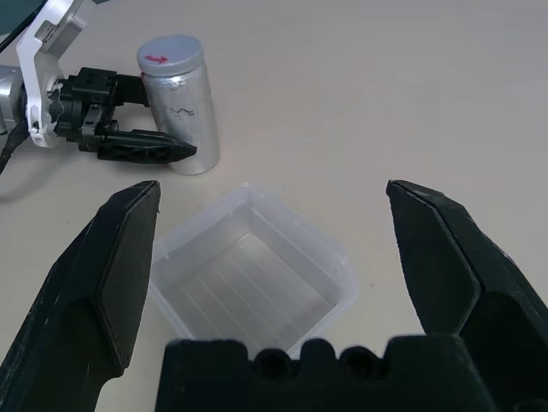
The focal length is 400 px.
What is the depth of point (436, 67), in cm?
46.8
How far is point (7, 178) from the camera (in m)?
0.404
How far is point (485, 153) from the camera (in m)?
0.356
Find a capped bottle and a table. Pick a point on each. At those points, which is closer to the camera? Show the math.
Capped bottle: pixel (180, 104), depth ≈ 31.3 cm
Table: pixel (427, 52), depth ≈ 49.5 cm
Comparison: 31.3 < 49.5
Closer: capped bottle
